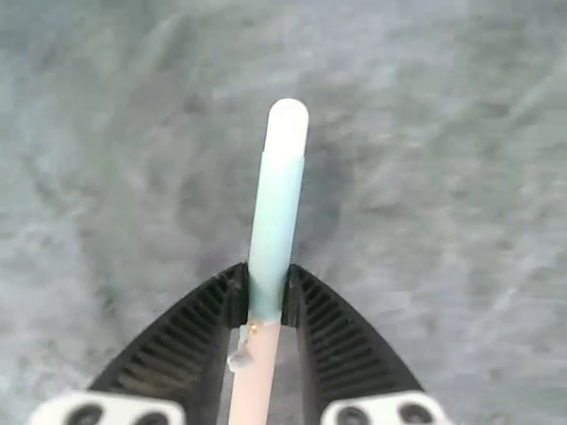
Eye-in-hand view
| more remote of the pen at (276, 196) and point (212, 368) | the pen at (276, 196) |
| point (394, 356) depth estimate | 9.2 centimeters |
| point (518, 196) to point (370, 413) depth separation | 5.7 centimeters |
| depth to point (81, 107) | 12.8 centimeters |
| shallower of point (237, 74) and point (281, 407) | point (237, 74) |
